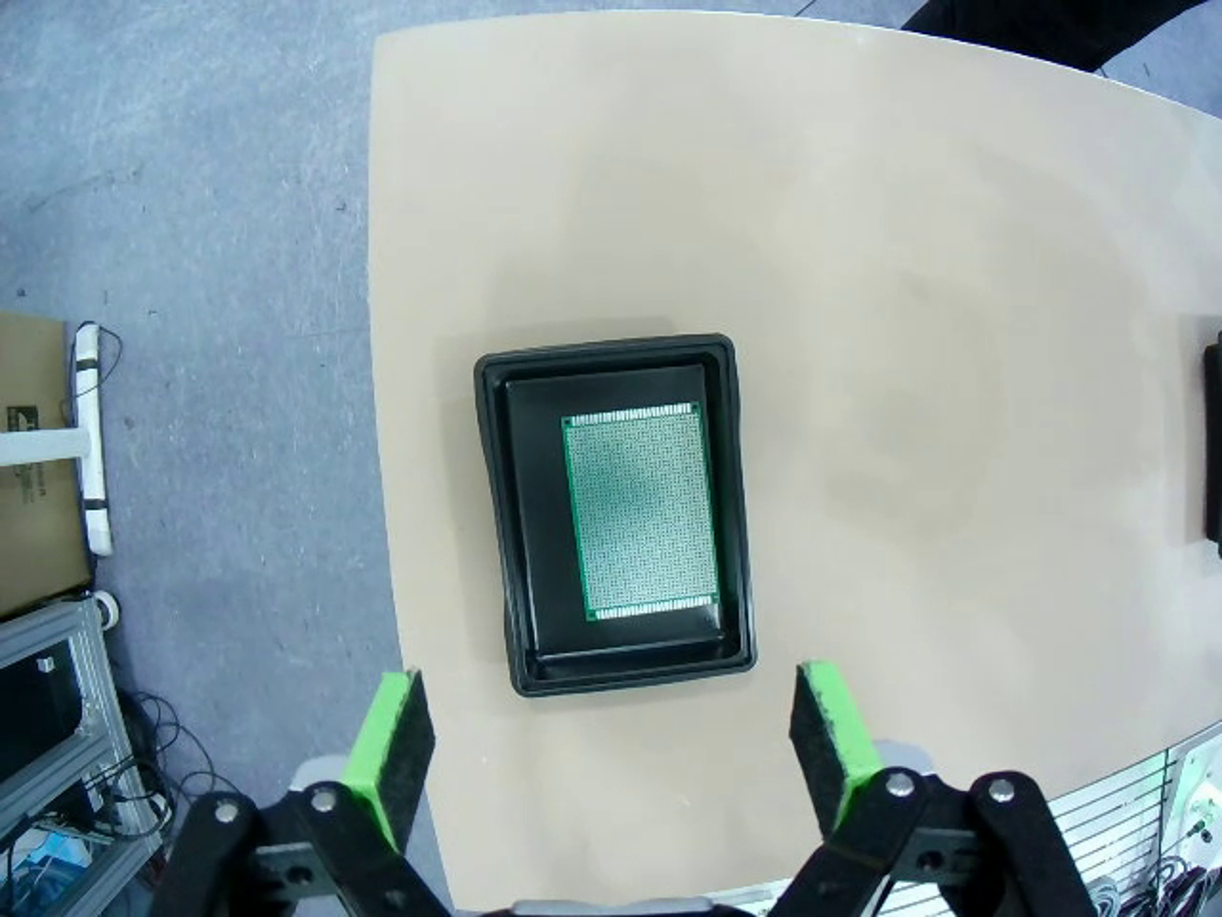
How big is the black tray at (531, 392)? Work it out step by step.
Actual size: about 19.1 cm
Edges: (601, 341), (639, 685)
Apparent size = sqrt((639 - 601)^2 + (685 - 341)^2) = 346 px
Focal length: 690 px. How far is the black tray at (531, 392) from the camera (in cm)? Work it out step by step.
Depth = focal length * actual size / apparent size = 690 * 19.1 / 346 = 38.1 cm
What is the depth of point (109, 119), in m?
1.123
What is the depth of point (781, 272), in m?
0.394
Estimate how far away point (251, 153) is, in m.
1.172
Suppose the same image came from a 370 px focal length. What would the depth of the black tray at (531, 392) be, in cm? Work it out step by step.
Depth = focal length * actual size / apparent size = 370 * 19.1 / 346 = 20.4 cm
